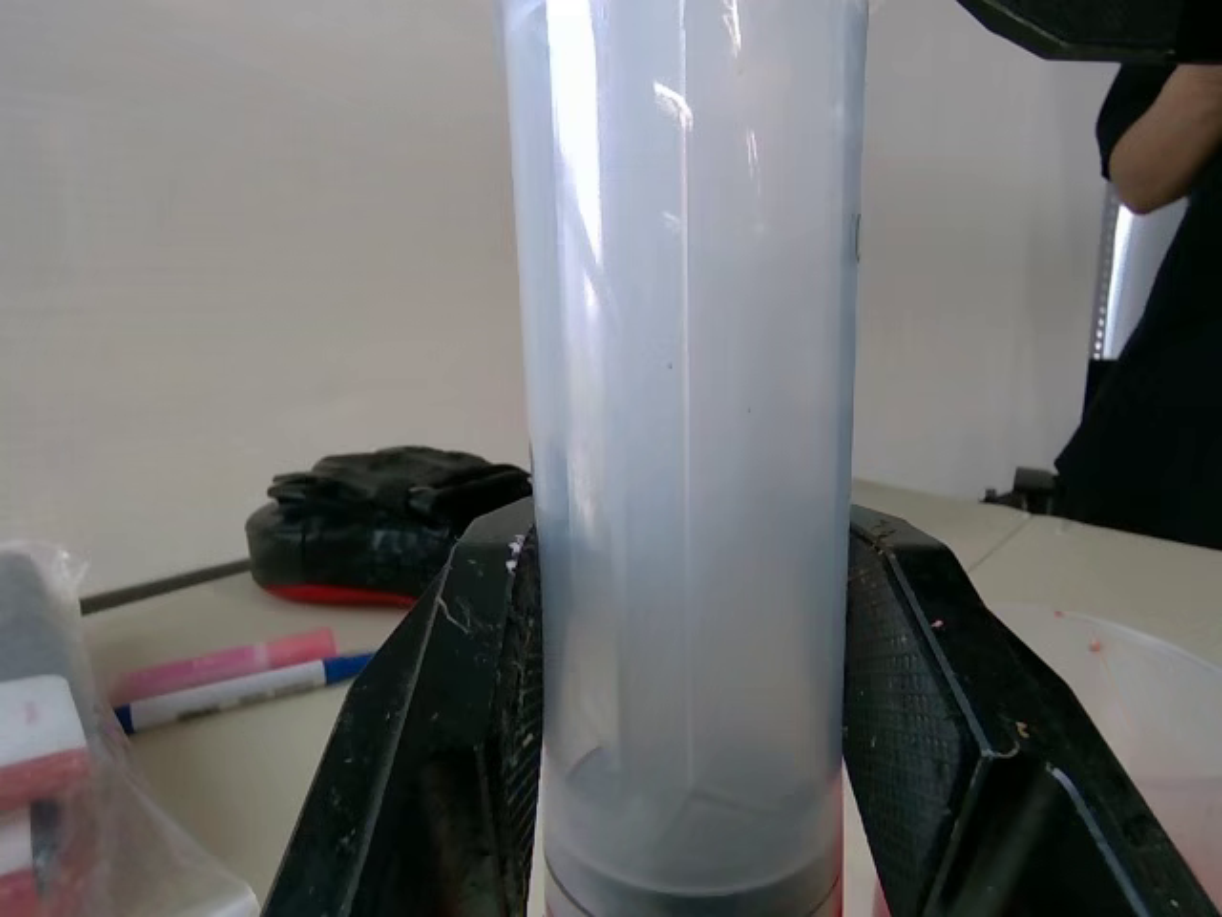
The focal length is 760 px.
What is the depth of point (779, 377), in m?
0.07
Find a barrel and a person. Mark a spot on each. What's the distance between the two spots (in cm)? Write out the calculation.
Barrel: pixel (690, 478), depth ≈ 7.0 cm
Person: pixel (1169, 289), depth ≈ 85.4 cm
Difference across the image ≈ 67.8 cm
Depth difference = 85.4 - 7.0 = 78.4 cm
Straight-line distance = √(difference across the image² + depth difference²) = √(67.8² + 78.4²) = 103.7 cm
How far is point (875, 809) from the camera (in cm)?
7.5
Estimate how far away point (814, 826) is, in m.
0.08
